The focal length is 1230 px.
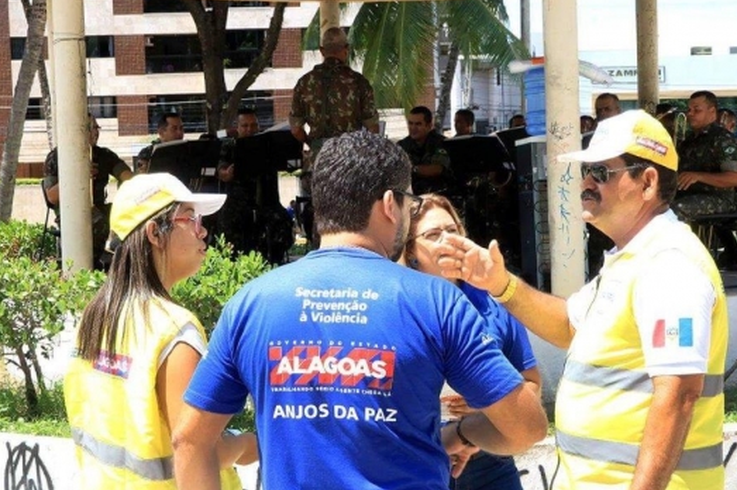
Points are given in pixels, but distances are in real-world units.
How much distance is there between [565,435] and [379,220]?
101cm

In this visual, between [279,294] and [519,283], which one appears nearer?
[279,294]

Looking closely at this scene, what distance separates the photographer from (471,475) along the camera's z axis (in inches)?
145

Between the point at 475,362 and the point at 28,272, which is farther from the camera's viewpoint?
the point at 28,272

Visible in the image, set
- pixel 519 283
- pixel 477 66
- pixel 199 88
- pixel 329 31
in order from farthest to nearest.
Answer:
pixel 199 88
pixel 477 66
pixel 329 31
pixel 519 283

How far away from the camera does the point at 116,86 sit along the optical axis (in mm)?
51351

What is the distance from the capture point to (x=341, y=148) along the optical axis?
2735mm

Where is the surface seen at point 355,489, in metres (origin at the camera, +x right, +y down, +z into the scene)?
(-0.03, 0.51, 2.57)

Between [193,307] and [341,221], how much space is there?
3718 mm

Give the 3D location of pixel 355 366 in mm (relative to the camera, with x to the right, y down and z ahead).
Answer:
(-27, 255, 2570)

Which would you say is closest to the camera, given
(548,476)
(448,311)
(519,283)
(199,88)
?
(448,311)

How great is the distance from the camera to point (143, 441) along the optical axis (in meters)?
3.20

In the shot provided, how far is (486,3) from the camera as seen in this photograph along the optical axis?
88.2 feet

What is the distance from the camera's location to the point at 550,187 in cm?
761

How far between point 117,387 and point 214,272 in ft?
11.0

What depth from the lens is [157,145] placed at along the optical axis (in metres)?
10.5

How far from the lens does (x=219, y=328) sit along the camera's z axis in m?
2.76

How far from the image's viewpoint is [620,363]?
319 cm

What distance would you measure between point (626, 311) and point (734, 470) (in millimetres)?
3597

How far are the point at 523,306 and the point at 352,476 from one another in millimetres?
1204

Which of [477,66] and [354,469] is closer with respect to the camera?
[354,469]

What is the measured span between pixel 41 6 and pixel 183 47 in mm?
34666

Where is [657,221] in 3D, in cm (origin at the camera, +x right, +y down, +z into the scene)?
(78, -6, 332)
